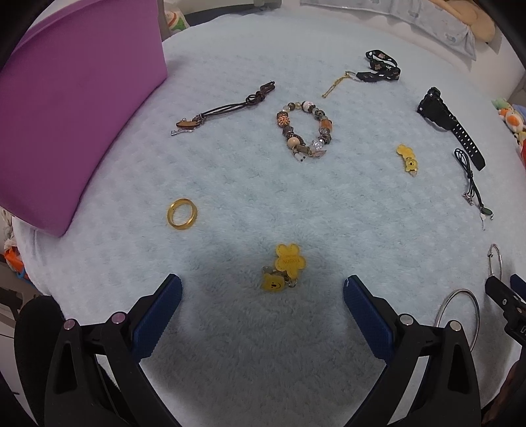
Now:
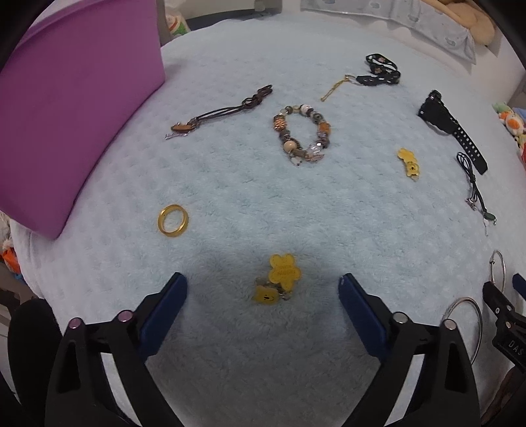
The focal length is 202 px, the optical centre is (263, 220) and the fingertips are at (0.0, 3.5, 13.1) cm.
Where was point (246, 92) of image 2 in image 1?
[248, 89]
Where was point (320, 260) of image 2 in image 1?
[323, 250]
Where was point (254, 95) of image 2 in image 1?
[258, 91]
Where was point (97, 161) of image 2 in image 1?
[102, 157]
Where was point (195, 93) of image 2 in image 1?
[199, 90]
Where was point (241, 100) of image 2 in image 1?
[244, 97]
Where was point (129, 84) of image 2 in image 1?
[132, 81]
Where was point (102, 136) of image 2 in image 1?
[107, 133]
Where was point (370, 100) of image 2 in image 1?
[370, 97]
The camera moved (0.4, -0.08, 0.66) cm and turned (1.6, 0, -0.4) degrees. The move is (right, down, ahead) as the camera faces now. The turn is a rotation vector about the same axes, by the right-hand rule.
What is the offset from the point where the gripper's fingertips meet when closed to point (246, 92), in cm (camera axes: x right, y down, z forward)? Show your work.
In image 1: (248, 89)
Lens distortion: too large to triangulate
Depth by eye ≈ 19.7 cm
Right of the camera ≈ -1.9 cm
Down from the camera ≈ -14.5 cm
Offset = (right, down, depth) - fingertips = (-1.9, -14.5, 19.7) - (0.0, 3.5, 13.1) = (-1.9, -18.0, 6.6) cm
Is that point where the fingertips would close? no
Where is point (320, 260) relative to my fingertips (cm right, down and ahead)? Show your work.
In image 1: (323, 250)
Lens distortion: small
Without the rotation = (323, 250) rotated by (-1.6, 0, 0.4) degrees = (323, 256)
Parallax in y = 256 - 260 = -4 px, too small to triangulate
Depth by eye ≈ 11.0 cm
Right of the camera ≈ 3.3 cm
Down from the camera ≈ 2.3 cm
Offset = (right, down, depth) - fingertips = (3.3, 2.3, 11.0) - (0.0, 3.5, 13.1) = (3.3, -1.2, -2.1) cm
Is that point where the fingertips would close? maybe
